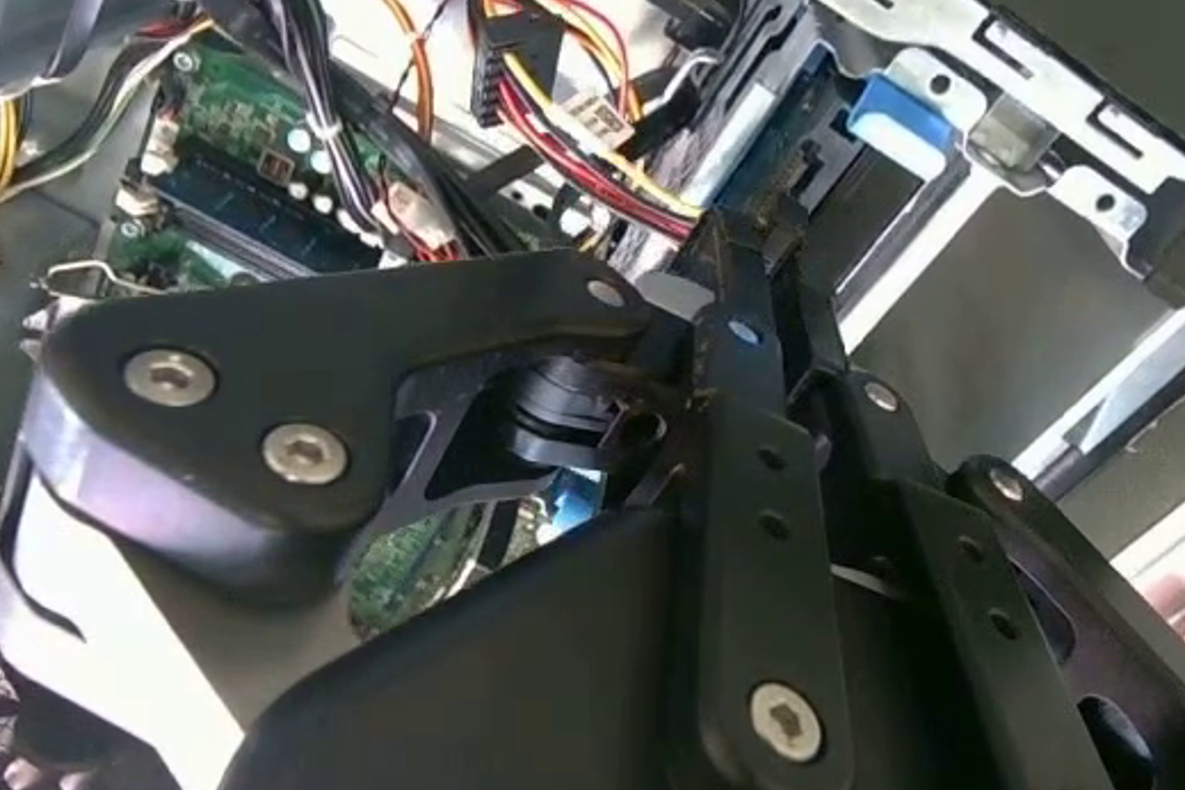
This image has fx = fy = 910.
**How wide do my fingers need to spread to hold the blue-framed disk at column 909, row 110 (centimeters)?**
1.0 cm

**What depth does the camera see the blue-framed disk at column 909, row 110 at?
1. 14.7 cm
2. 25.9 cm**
1

